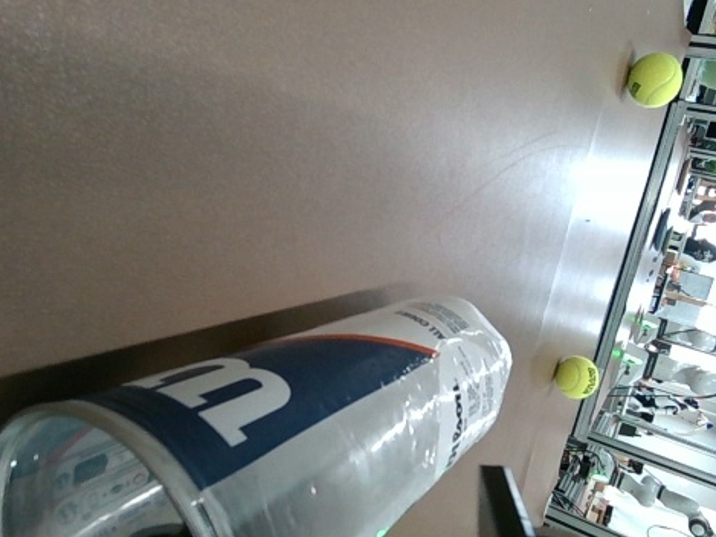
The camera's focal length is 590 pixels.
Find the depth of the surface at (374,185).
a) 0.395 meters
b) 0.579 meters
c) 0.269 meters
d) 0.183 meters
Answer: c
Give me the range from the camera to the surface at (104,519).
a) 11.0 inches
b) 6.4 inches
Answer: b
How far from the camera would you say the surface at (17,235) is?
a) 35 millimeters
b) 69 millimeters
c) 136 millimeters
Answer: c
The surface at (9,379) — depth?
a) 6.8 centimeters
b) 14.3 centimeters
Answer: b
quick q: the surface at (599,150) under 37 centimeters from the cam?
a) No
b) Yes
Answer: a
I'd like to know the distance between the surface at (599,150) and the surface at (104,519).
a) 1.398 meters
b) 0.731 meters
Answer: b
